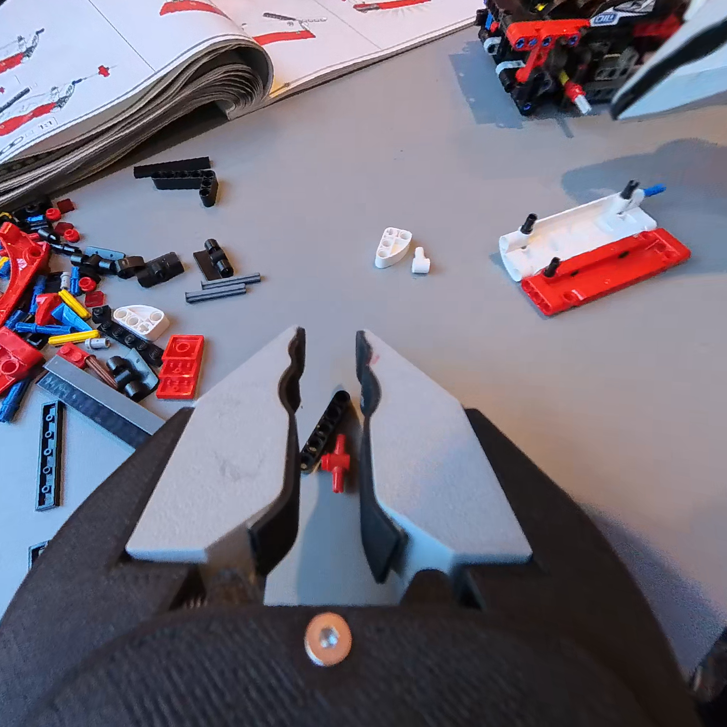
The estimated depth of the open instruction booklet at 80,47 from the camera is 24.5 cm.
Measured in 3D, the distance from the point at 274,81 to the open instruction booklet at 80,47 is 12.8 cm.
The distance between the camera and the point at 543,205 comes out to 24.4 cm.
